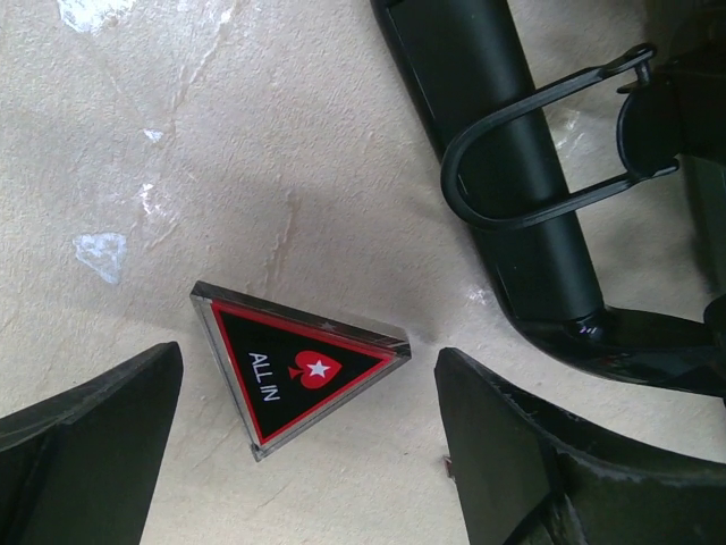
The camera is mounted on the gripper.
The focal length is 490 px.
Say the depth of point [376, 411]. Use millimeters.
175
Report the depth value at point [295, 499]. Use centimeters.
19.4
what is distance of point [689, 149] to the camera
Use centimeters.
10.1
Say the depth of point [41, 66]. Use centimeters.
12.2
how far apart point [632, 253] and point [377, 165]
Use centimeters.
8.1
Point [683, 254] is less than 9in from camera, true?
Yep
